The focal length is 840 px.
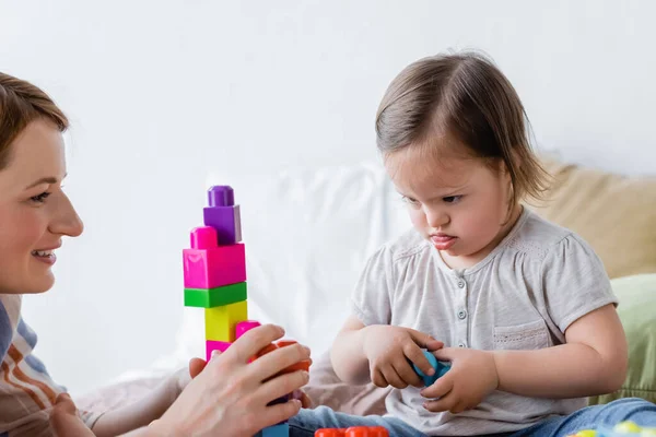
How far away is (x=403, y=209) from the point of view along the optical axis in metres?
1.92

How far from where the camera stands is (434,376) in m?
1.08

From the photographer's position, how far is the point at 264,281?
76.4 inches

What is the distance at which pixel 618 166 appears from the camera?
187 centimetres

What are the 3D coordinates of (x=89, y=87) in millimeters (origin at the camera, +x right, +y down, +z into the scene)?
(-671, -367, 2361)

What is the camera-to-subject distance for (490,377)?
1076 mm

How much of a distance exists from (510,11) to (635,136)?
0.40m

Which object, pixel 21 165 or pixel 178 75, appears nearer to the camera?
pixel 21 165

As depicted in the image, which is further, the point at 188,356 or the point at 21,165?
the point at 188,356

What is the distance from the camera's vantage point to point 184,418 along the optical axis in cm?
102

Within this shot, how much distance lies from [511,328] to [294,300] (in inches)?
32.8

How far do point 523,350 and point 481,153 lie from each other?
10.6 inches

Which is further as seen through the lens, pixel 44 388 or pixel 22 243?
pixel 44 388

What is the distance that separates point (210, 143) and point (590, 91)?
102 centimetres

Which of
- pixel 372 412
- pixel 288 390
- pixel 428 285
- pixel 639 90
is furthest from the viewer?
pixel 639 90

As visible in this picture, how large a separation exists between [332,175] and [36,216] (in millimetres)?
1057

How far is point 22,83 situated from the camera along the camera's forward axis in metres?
1.13

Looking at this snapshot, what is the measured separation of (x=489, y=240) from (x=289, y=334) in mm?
811

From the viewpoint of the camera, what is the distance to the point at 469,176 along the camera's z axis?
1096 millimetres

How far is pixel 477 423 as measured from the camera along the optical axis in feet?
3.70

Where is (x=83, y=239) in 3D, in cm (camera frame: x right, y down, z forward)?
(-70, 6, 240)

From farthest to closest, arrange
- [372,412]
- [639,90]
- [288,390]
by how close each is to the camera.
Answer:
[639,90], [372,412], [288,390]

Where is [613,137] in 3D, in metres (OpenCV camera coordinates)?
(0.64, -0.18, 1.87)
